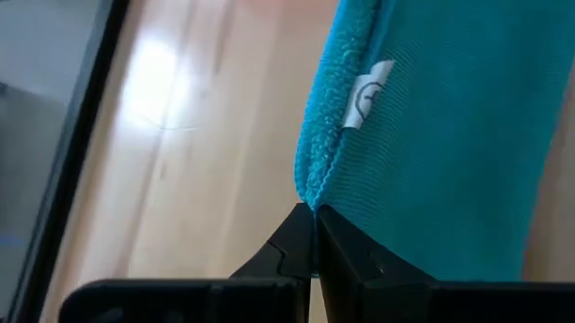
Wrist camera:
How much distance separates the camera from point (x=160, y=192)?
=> Approximately 249 mm
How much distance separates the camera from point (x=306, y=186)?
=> Approximately 105 mm
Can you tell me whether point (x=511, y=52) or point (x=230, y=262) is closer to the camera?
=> Point (x=511, y=52)
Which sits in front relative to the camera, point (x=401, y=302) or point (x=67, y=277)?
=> Point (x=401, y=302)
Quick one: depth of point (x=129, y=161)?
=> Approximately 272 mm
